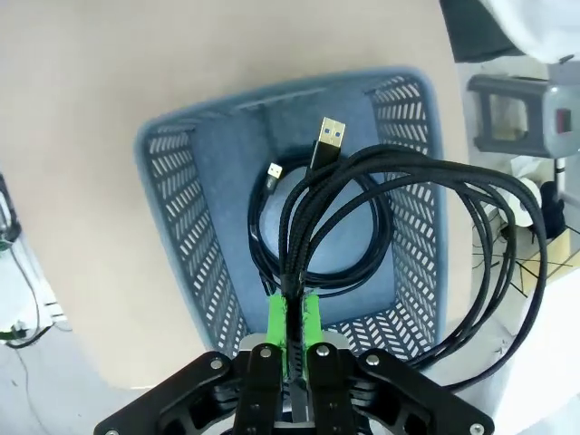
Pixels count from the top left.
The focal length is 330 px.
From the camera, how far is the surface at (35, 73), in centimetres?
28.5 centimetres or so.
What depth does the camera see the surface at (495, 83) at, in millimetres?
It's about 1007 millimetres away.
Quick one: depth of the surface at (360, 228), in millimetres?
378 millimetres from the camera.
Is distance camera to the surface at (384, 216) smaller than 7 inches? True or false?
False.
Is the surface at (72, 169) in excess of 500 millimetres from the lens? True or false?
False.
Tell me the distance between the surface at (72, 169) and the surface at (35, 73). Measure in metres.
That's roughly 0.140 metres.
